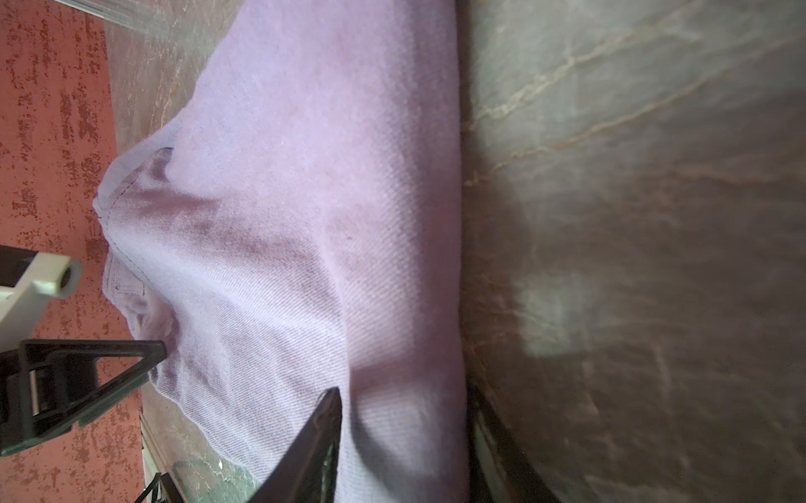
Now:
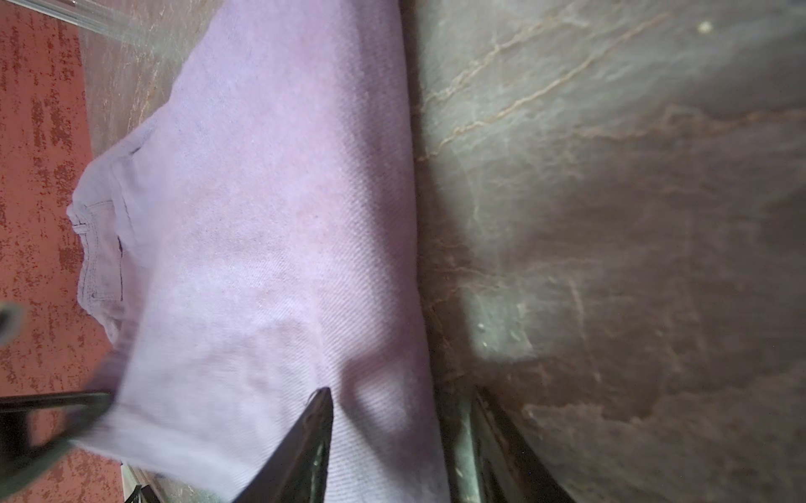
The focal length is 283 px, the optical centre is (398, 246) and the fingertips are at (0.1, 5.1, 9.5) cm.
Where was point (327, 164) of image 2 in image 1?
[369, 186]
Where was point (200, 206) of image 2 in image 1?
[222, 205]
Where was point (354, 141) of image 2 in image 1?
[403, 163]
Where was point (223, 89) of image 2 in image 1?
[248, 84]
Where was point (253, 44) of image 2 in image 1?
[280, 36]
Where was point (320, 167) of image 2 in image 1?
[360, 188]
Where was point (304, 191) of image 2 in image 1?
[340, 204]
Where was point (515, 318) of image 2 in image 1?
[578, 377]
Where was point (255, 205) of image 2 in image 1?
[287, 210]
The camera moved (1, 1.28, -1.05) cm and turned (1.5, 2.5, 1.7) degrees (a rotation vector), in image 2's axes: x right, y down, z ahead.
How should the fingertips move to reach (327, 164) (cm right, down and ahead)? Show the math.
Match in image 1: (369, 186)
Lens distortion: small
With the camera's turn undone = (369, 186) rotated by (-1.5, -2.5, -1.7) degrees = (355, 194)
Disparity in y = 194 - 164 = 30 px
Pixels from centre = 194 - 246 = -52 px
Depth = (focal length * move down - pixels from centre * move ahead) / disparity = (283 * 1.28 - (-52) * (-1.05)) / 30 = (362.24 - 54.6) / 30 = 307.64 / 30 = 10.3 cm
Right of the camera: about -2.5 cm
Down from the camera: about -2.8 cm
Offset = (right, down, depth) - fingertips = (-2.5, -2.8, 10.3) - (0.1, 5.1, 9.5) = (-2.6, -7.9, 0.8) cm
Between the fingers? no
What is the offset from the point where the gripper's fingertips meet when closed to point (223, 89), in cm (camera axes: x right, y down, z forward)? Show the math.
Match in image 1: (248, 84)
Lens distortion: small, but non-square pixels can throw off triangulation
Depth: about 13.1 cm
Right of the camera: about -8.1 cm
Down from the camera: about -6.8 cm
Offset = (right, down, depth) - fingertips = (-8.1, -6.8, 13.1) - (0.1, 5.1, 9.5) = (-8.2, -11.9, 3.6) cm
Between the fingers? no
